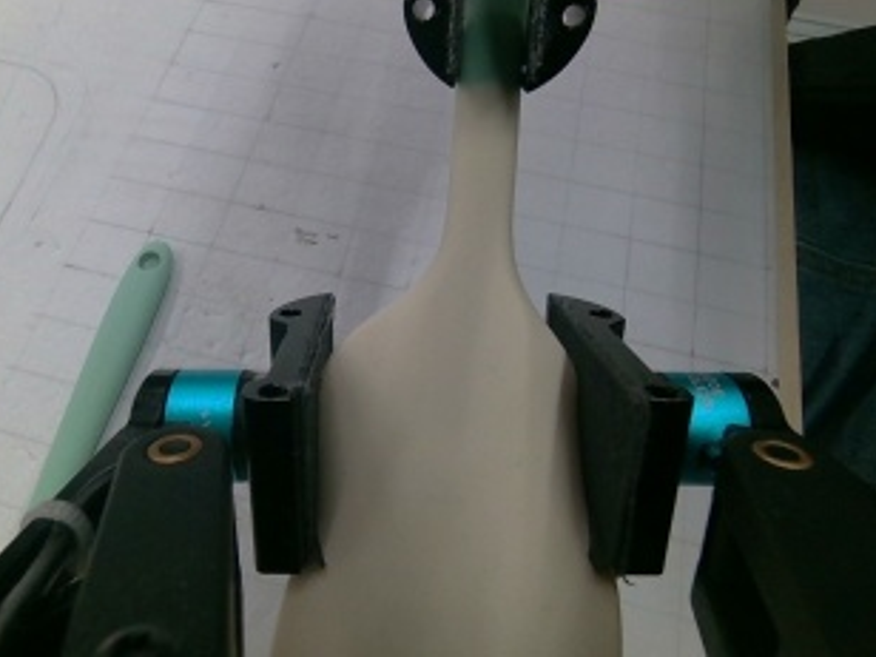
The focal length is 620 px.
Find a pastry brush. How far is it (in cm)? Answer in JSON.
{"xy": [103, 388], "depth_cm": 19.1}
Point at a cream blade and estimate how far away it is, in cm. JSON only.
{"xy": [447, 445], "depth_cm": 7.7}
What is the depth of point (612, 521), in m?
0.075
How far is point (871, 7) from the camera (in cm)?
117.4
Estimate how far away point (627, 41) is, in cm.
25.6
